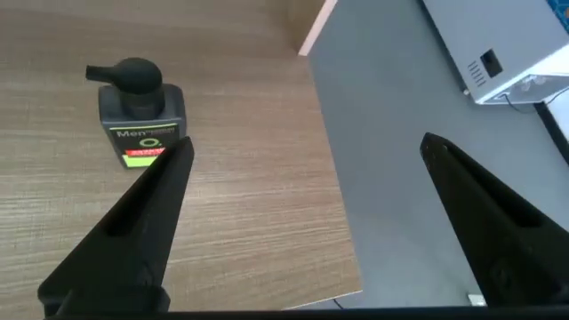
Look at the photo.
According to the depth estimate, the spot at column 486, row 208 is 8.1 cm from the camera.
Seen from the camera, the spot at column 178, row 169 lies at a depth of 10.4 cm.
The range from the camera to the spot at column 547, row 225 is 7.3 cm.
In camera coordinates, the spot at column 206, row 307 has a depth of 26.9 cm.
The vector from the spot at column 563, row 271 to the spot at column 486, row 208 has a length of 2.2 cm.
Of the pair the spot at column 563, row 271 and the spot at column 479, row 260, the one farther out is the spot at column 479, row 260.
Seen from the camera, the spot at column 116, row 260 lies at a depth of 6.6 cm.
